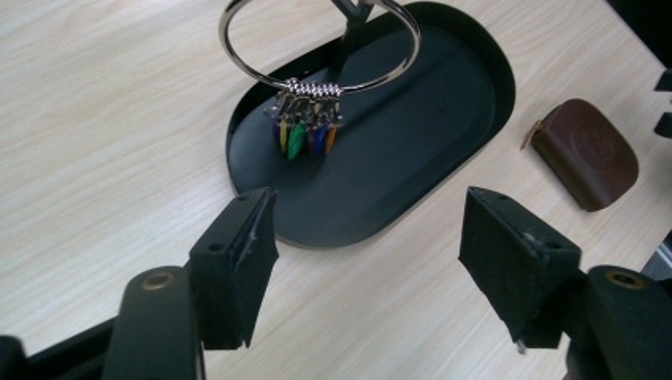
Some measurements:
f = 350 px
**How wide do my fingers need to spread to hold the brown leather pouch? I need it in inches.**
~4.2 in

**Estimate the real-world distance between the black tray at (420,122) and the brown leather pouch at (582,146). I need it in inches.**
~6.4 in

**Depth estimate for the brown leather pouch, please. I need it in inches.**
~13.2 in

